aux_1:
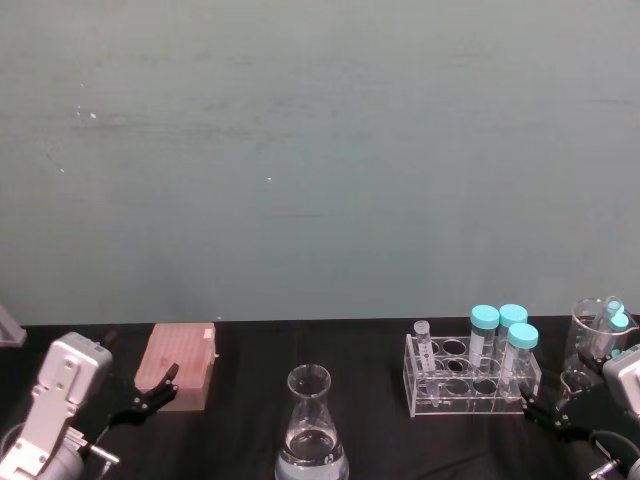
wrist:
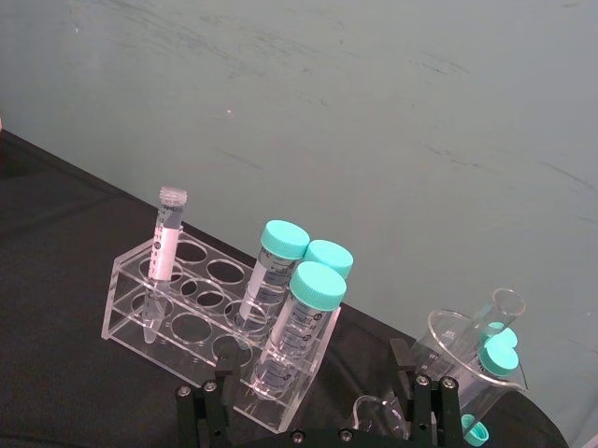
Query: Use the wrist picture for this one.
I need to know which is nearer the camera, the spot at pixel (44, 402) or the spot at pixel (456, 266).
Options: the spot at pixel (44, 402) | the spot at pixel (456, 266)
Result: the spot at pixel (44, 402)
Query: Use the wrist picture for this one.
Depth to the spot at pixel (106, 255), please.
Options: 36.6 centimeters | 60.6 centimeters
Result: 36.6 centimeters
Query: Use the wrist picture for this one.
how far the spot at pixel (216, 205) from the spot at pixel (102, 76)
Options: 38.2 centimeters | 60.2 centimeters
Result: 38.2 centimeters
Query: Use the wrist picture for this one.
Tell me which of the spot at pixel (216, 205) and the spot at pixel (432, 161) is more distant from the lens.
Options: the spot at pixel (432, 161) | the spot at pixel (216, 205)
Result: the spot at pixel (216, 205)
